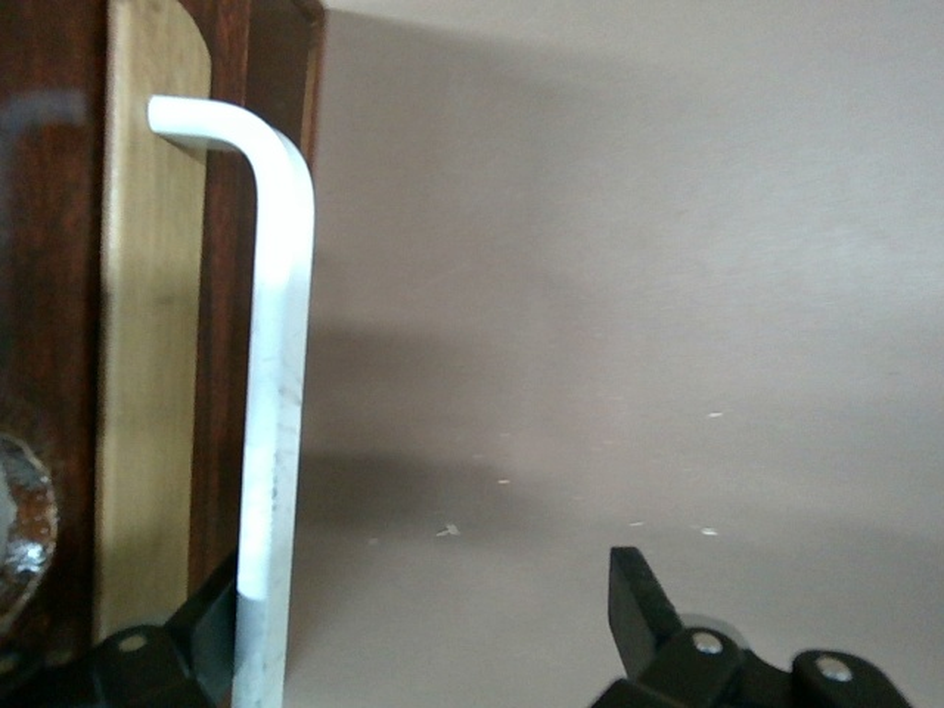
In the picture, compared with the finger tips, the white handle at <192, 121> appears higher.
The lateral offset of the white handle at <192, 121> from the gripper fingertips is 5.0cm to the left.
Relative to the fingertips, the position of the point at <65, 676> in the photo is lower.
